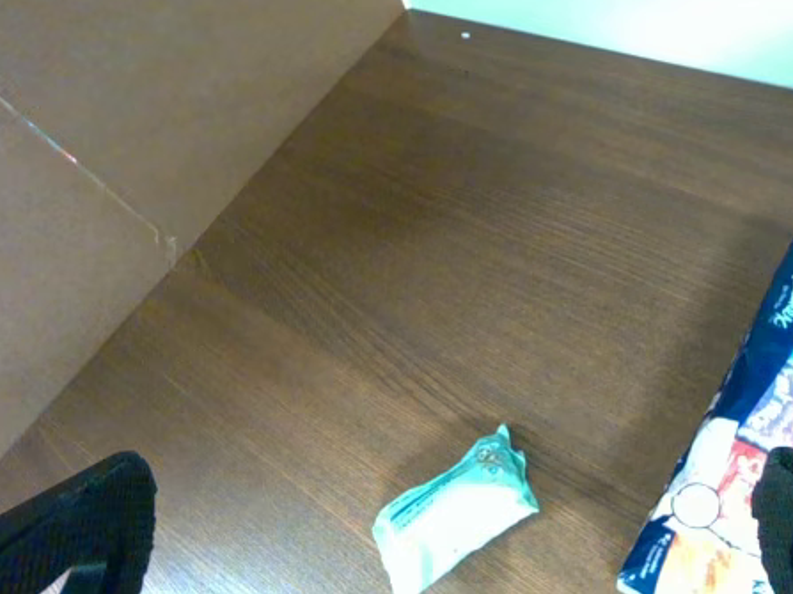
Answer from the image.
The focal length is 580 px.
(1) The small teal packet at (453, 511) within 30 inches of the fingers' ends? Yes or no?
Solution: yes
